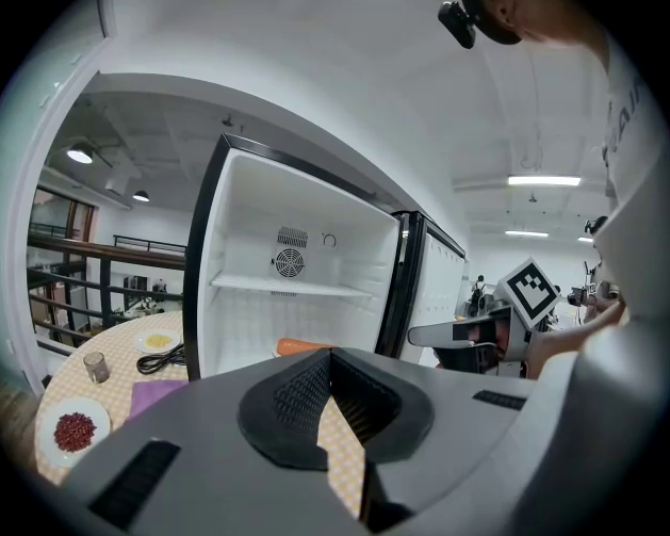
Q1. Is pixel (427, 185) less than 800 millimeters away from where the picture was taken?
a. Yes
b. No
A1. b

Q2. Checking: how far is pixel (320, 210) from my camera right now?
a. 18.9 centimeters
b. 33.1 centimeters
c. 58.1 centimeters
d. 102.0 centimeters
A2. b

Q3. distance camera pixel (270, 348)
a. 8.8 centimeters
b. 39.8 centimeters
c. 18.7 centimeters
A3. b

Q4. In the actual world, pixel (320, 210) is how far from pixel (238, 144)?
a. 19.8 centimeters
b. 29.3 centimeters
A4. a

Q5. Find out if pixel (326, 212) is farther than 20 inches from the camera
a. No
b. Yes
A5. a

